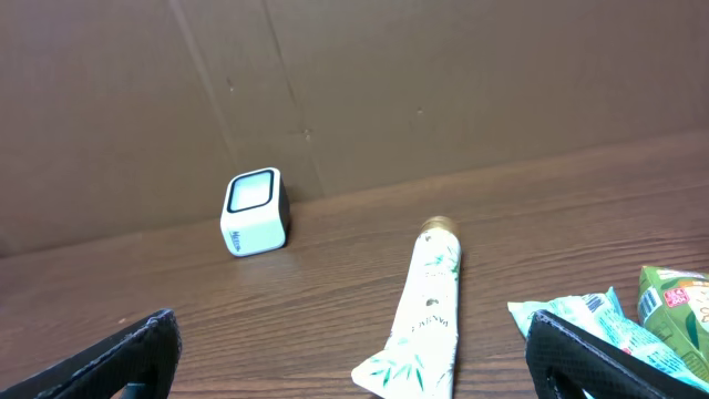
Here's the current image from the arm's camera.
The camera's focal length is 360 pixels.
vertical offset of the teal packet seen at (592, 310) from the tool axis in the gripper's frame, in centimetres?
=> Down by 12.2 cm
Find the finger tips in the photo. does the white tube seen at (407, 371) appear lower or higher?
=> Lower
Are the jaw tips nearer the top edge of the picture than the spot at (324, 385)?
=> Yes
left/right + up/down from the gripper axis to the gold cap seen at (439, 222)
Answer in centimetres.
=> Right by 9.7 cm / down by 12.2 cm
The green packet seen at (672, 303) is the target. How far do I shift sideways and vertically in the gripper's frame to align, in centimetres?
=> Right by 21.6 cm / down by 9.3 cm
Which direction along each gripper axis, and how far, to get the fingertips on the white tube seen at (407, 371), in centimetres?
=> Right by 4.0 cm / down by 15.1 cm / forward by 11.2 cm
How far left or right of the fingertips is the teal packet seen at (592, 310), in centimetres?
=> Right by 18.5 cm
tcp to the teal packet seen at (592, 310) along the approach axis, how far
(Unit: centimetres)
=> Roughly 14.3 cm
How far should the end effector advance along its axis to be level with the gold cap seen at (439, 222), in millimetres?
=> Roughly 286 mm
